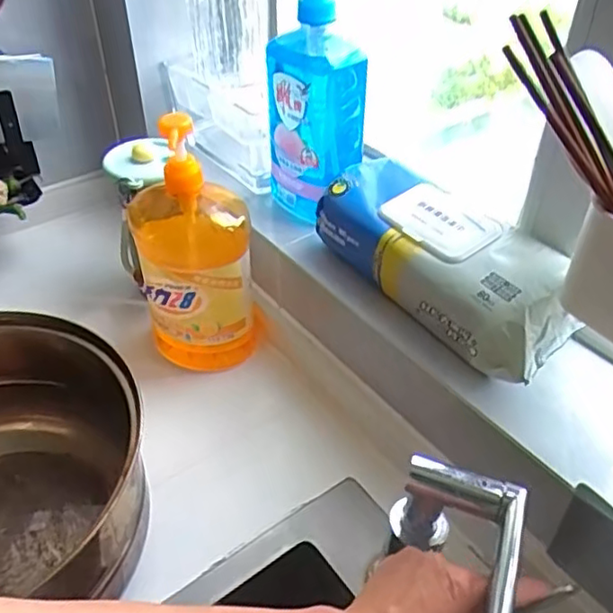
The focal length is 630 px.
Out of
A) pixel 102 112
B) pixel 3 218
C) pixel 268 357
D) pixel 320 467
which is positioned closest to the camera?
pixel 320 467

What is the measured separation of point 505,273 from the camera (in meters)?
0.505

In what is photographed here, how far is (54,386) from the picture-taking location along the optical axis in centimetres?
57.3

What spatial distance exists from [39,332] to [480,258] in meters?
0.378

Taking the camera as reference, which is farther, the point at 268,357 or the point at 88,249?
the point at 88,249

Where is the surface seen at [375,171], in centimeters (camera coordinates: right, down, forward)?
(6.6, -13.0, 60.4)

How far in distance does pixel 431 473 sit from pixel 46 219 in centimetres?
68.5

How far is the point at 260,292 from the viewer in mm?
699

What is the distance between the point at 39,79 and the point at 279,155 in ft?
1.061

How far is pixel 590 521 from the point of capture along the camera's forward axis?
0.437m

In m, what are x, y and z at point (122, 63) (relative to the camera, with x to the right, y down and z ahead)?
(-0.311, -0.412, 1.055)

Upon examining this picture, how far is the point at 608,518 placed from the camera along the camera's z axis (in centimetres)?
42.3

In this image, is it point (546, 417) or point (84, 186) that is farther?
point (84, 186)

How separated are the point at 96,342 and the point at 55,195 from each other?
0.456 m

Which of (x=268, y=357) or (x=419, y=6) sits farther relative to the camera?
(x=419, y=6)

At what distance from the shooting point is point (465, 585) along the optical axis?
380 millimetres

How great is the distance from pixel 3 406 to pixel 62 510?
11.0 centimetres

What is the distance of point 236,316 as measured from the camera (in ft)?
2.134

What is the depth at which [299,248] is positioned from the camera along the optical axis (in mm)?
658

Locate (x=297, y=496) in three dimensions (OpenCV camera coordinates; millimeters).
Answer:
(-9, 171, 576)

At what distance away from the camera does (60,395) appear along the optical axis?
57.6 cm

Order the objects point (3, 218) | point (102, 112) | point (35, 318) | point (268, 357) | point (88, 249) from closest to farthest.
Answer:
point (35, 318)
point (268, 357)
point (3, 218)
point (88, 249)
point (102, 112)

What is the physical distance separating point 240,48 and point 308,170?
7.48 inches
